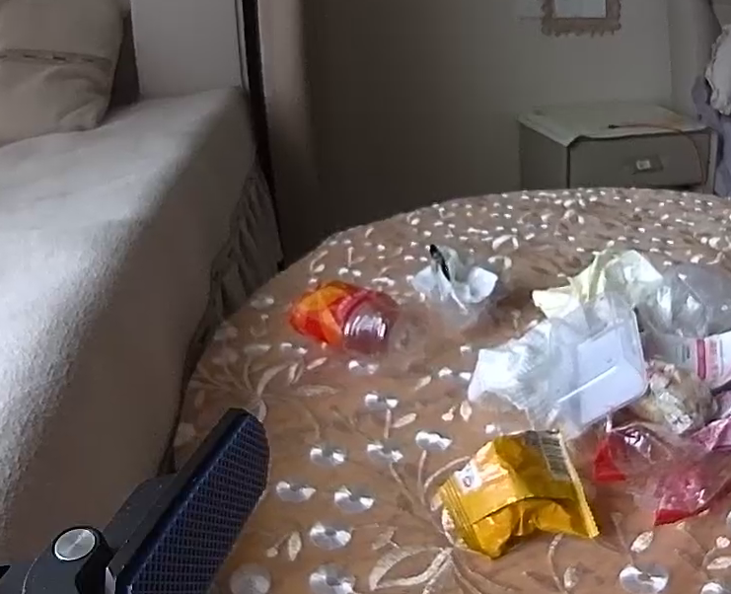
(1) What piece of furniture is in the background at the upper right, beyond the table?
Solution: A small cabinet with a drawer
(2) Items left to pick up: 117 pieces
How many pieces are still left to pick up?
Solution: There are 117 pieces left to pick up.
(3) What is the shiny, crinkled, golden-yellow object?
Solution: A crumpled wrapper
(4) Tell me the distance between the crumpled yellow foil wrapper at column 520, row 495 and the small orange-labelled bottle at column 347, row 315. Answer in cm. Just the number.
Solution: 21.7
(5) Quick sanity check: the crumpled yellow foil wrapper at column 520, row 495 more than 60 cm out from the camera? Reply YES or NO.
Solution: NO
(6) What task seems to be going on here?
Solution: The gripper seems to be picking up or sorting litter on a table.
